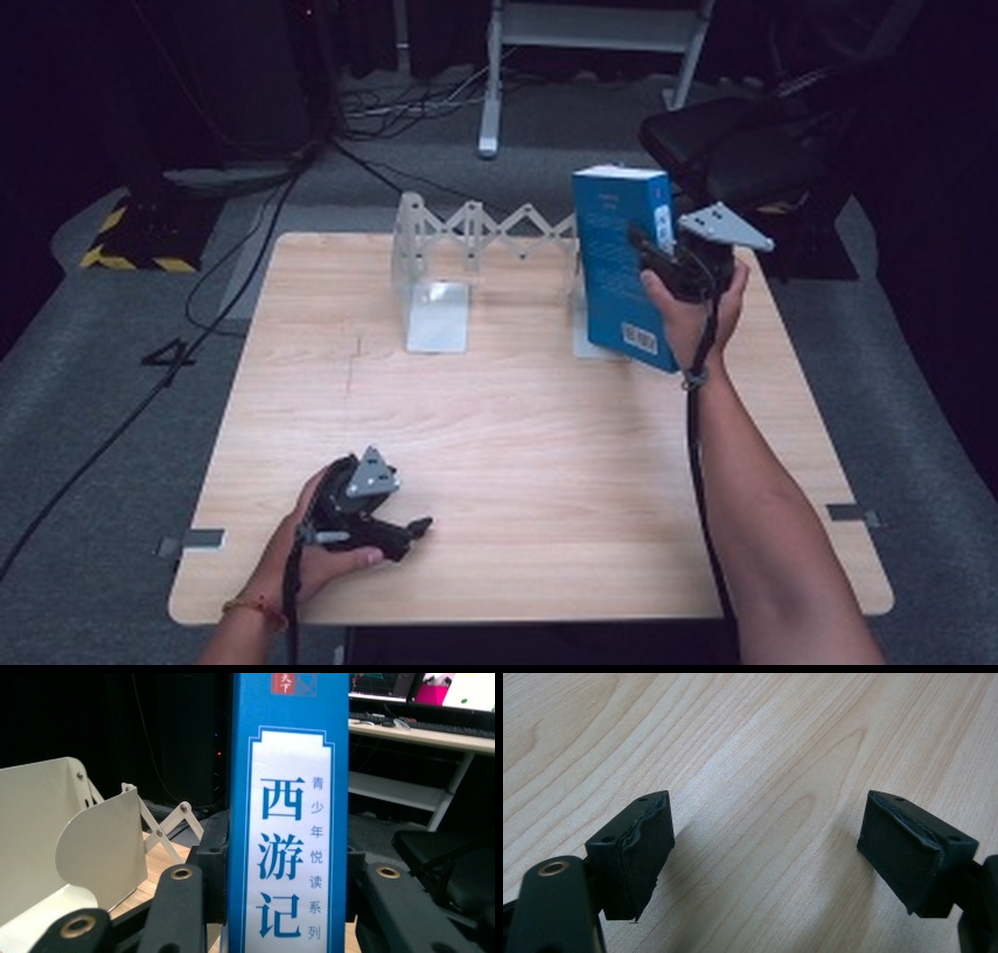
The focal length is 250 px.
The point at column 250, row 714 lies at roughly 2.6 inches from the camera.
The offset in depth of the point at column 222, row 715 relative to the book located at column 289, row 817 is 57.8 inches.
Going straight from the book located at column 289, row 817 to the rack located at column 98, row 848 covers 9.8 inches.
Of the rack located at column 98, row 848 and the point at column 437, row 740, the lower depth value goes to the rack located at column 98, row 848.
Measured in 3D, the distance from the point at column 250, row 714 to the point at column 275, row 804 is 1.0 inches.
The camera is separated from the point at column 330, row 701 by 2.7 inches.
